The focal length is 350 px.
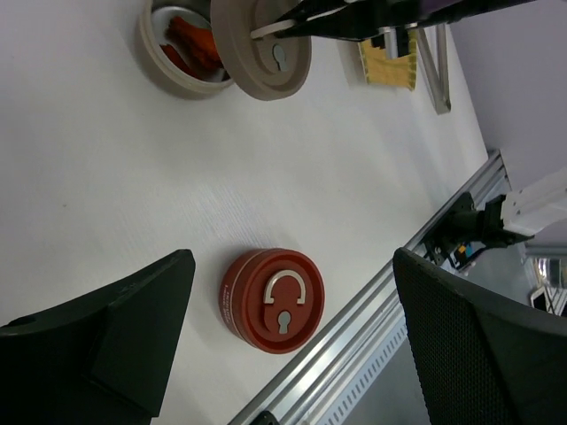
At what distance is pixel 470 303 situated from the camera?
86mm

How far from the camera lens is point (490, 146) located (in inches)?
34.67

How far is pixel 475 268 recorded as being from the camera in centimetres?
76.6

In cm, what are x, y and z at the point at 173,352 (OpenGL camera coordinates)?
(-4.2, -5.1, -12.6)

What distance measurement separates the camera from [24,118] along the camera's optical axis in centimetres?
30.5

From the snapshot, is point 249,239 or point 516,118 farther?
point 516,118

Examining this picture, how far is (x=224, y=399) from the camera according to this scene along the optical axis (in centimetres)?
40.4

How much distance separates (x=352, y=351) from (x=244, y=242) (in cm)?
25.2

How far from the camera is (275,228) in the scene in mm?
459

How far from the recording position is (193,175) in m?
0.396

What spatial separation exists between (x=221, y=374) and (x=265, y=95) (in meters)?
0.315

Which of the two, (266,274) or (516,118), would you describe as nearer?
(266,274)

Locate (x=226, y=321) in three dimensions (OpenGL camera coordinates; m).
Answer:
(-0.070, -0.123, -0.392)

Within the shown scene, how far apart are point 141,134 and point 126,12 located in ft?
0.422

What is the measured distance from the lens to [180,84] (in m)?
0.350

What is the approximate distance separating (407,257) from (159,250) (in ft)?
0.985

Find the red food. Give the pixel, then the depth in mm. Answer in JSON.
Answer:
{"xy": [190, 47], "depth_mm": 389}

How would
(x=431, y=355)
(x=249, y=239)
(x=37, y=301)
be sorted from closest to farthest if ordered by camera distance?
(x=431, y=355) → (x=37, y=301) → (x=249, y=239)

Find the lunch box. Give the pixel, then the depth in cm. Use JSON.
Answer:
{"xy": [145, 43], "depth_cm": 33.0}
